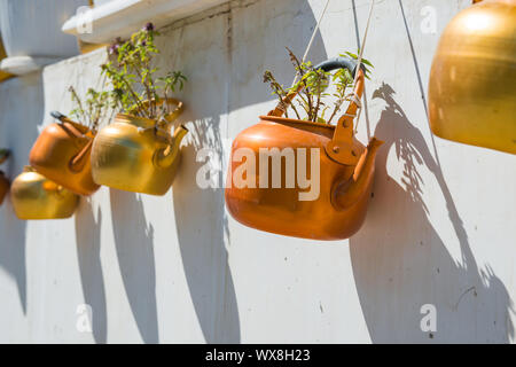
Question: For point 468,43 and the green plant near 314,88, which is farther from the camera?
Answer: green plant near 314,88

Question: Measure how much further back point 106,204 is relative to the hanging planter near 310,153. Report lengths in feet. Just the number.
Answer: 2.2

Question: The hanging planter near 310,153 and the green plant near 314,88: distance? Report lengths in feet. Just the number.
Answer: 0.4

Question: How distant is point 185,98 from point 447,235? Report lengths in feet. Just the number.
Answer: 2.0

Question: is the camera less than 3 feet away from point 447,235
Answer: No

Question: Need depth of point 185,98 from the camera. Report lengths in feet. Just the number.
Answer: 5.8

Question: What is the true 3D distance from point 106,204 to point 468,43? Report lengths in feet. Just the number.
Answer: 3.3

